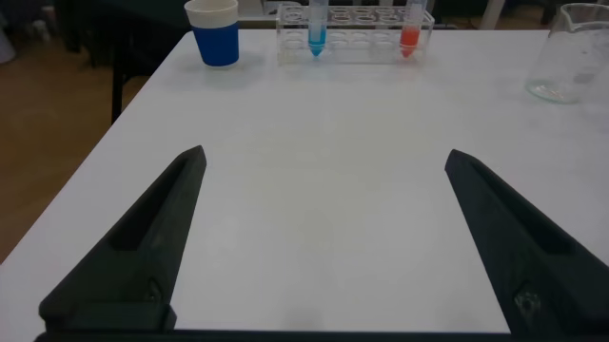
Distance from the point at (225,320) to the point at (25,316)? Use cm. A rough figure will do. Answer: 14
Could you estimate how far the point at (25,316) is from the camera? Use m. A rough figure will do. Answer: 0.22
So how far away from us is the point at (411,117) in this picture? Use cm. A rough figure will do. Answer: 40
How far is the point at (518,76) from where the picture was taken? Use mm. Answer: 478
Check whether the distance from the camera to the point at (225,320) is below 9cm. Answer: no
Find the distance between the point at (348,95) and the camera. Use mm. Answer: 434
